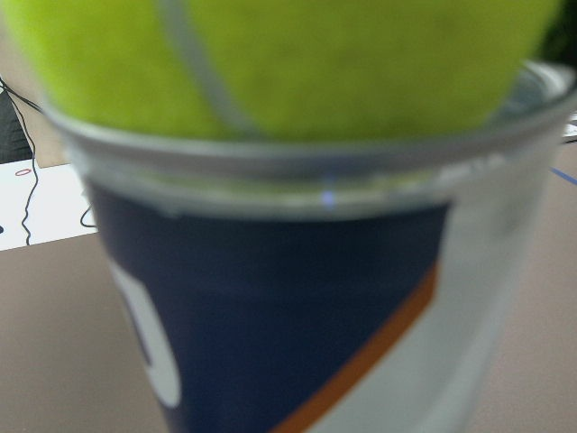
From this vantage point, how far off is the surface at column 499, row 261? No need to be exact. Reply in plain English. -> It's roughly 279 millimeters from the lens.
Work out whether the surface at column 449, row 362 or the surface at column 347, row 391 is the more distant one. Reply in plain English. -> The surface at column 449, row 362 is more distant.
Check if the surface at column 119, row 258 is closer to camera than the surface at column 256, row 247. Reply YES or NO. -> NO
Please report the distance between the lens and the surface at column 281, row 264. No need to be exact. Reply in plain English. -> The depth is 161 millimeters.
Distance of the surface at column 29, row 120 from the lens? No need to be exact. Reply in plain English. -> Its depth is about 969 millimeters.
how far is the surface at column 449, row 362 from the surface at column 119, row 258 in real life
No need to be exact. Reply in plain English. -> Roughly 168 millimeters in a straight line.
